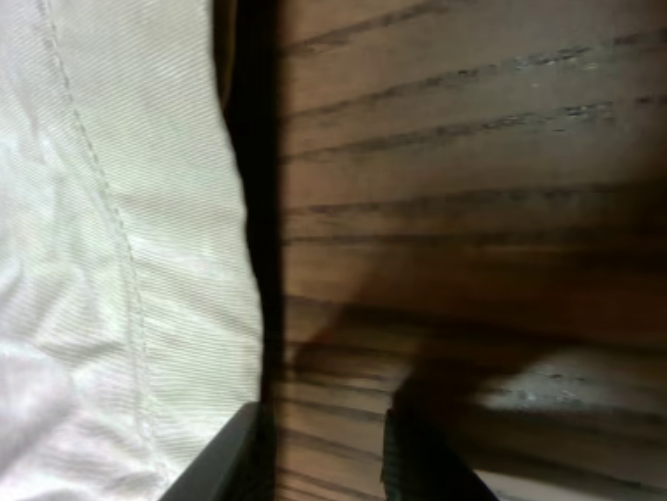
Input: The surface at (x=655, y=389) — depth, in mm? A rough figure will do. Number only.
Output: 74
Input: The surface at (x=305, y=79) — depth, in mm? A rough figure will do. Number only.
Output: 80
Input: The surface at (x=230, y=53) — depth, in mm? A rough figure will do. Number only.
Output: 84
Input: The surface at (x=231, y=246) — depth, in mm? A rough figure will do. Number only.
Output: 98
